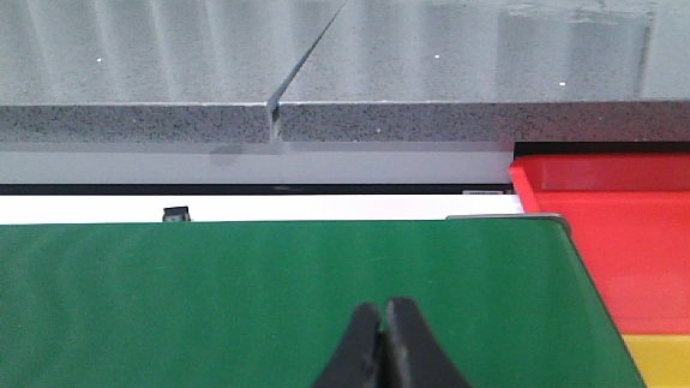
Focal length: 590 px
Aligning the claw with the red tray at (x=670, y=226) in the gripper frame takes 236 mm to the right and 136 mm down.
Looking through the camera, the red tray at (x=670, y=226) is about 498 mm away.
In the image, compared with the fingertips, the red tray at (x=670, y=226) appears higher.
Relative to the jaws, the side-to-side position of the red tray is 236 mm to the right.
